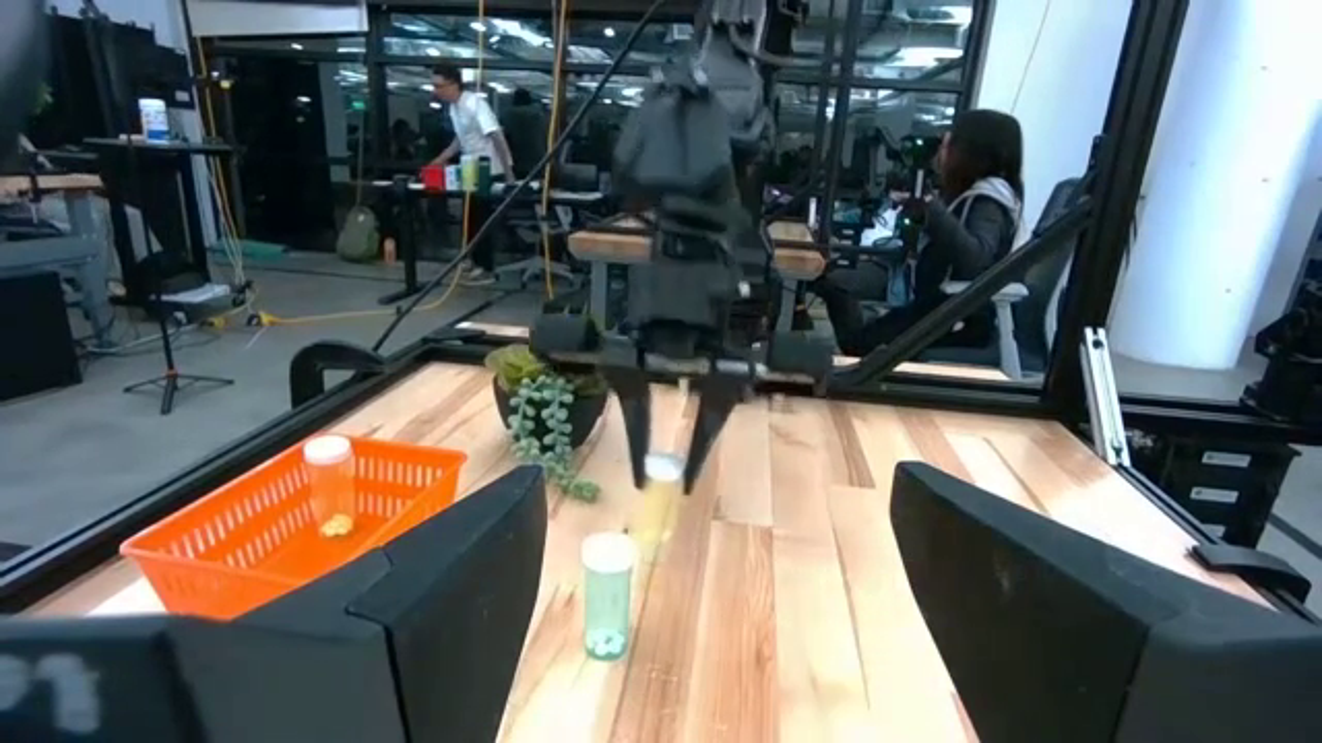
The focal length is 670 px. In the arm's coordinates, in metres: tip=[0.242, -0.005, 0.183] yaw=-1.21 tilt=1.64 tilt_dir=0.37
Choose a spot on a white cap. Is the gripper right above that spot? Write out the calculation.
White cap: at (608, 547)
Where the gripper would land: below the image
Error right in the image ≈ -0.030 m
Error up in the image ≈ 0.201 m
Image right, in the arm's axes = (cos(yaw), sin(yaw)) = (cos(-1.21), sin(-1.21)) = (0.353, -0.936)
Image up, in the arm's axes = (-sin(yaw), cos(yaw)) = (0.936, 0.353)
Move = error right × image right + error up × image up = -0.030 × (0.353, -0.936) + 0.201 × (0.936, 0.353) = (0.178, 0.099) m
New position = tip + move = (0.242, -0.005) + (0.178, 0.099) = (0.420, 0.094) m
Length of the move = √(0.178² + 0.099²) = 0.204 m
Lined up (within 0.02 m)? 0.204 ≥ 0.02, so no
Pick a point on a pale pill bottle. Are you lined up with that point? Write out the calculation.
Pale pill bottle: at (327, 450)
Where the gripper would land: below the image
Error right in the image ≈ -0.217 m
Error up in the image ≈ 0.291 m
Image right, in the arm's axes = (cos(yaw), sin(yaw)) = (cos(-1.21), sin(-1.21)) = (0.353, -0.936)
Image up, in the arm's axes = (-sin(yaw), cos(yaw)) = (0.936, 0.353)
Move = error right × image right + error up × image up = -0.217 × (0.353, -0.936) + 0.291 × (0.936, 0.353) = (0.196, 0.306) m
New position = tip + move = (0.242, -0.005) + (0.196, 0.306) = (0.438, 0.301) m
Length of the move = √(0.196² + 0.306²) = 0.363 m
Lined up (within 0.02 m)? 0.363 ≥ 0.02, so no
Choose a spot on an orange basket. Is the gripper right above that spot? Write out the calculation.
Orange basket: at (240, 547)
Where the gripper would land: below the image
Error right in the image ≈ -0.244 m
Error up in the image ≈ 0.238 m
Image right, in the arm's axes = (cos(yaw), sin(yaw)) = (cos(-1.21), sin(-1.21)) = (0.353, -0.936)
Image up, in the arm's axes = (-sin(yaw), cos(yaw)) = (0.936, 0.353)
Move = error right × image right + error up × image up = -0.244 × (0.353, -0.936) + 0.238 × (0.936, 0.353) = (0.137, 0.312) m
New position = tip + move = (0.242, -0.005) + (0.137, 0.312) = (0.379, 0.307) m
Length of the move = √(0.137² + 0.312²) = 0.341 m
Lined up (within 0.02 m)? 0.341 ≥ 0.02, so no
